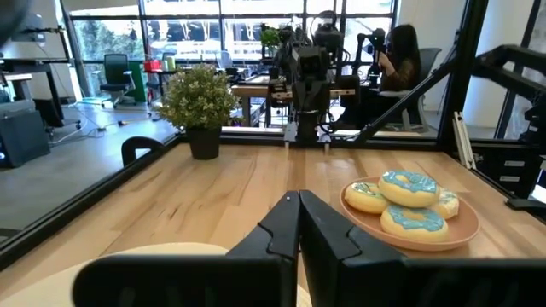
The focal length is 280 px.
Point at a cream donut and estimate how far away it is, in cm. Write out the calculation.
Location: (364, 199)
Edge pixels: (344, 194), (388, 201)
Size in pixels = √((388 - 344)² + (201 - 194)²) = 45 px
Real size ≈ 6.5 cm
Depth = focal length · real size / size in pixels = 280 · 6.5 / 45 = 40.4 cm
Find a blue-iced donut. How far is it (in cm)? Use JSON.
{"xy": [410, 188], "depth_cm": 38.1}
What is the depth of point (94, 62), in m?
4.334
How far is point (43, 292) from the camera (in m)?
0.289
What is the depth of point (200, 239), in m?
0.381
